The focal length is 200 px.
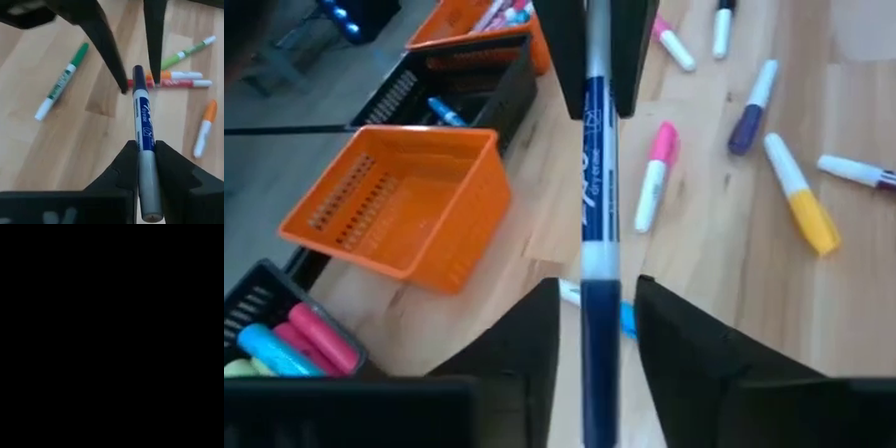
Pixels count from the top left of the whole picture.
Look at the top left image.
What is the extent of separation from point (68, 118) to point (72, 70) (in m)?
0.070

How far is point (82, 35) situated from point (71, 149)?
0.187 metres

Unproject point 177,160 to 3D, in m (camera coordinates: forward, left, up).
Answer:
(0.077, -0.026, -0.019)

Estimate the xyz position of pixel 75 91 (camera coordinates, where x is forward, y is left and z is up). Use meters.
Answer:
(0.276, 0.048, 0.028)

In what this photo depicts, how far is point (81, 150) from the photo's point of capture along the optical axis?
0.239 metres

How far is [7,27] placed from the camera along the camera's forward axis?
32.4cm

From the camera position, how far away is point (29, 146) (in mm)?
239

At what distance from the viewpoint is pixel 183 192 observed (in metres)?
0.060

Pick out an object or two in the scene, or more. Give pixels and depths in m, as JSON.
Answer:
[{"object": "blue marker", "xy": [143, 124], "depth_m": 0.106}]

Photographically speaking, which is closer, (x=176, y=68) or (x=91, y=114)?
(x=91, y=114)

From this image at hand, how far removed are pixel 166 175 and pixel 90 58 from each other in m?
0.256

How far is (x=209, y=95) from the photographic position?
0.284 metres

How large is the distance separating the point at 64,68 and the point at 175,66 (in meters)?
0.165

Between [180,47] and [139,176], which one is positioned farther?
[180,47]

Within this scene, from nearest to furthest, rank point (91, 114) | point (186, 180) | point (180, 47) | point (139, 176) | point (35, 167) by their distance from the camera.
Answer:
1. point (186, 180)
2. point (139, 176)
3. point (35, 167)
4. point (91, 114)
5. point (180, 47)

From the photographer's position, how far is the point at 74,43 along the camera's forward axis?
31.5 cm

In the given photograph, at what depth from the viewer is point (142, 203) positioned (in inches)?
3.06

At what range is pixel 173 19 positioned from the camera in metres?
0.355
